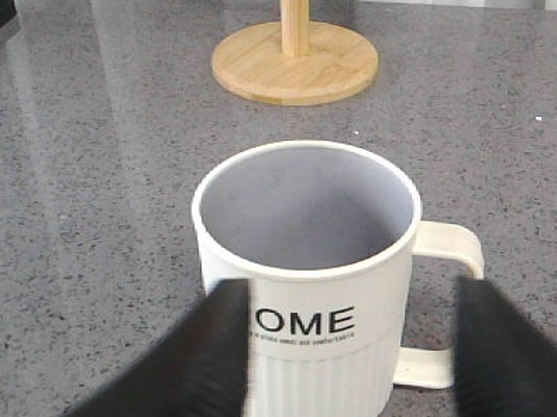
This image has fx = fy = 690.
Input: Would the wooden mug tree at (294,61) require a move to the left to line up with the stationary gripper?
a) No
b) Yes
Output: a
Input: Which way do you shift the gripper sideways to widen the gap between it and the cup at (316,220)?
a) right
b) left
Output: a
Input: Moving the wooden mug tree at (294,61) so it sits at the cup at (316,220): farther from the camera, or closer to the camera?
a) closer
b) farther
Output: a
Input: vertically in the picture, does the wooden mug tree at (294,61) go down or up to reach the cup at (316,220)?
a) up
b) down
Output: b
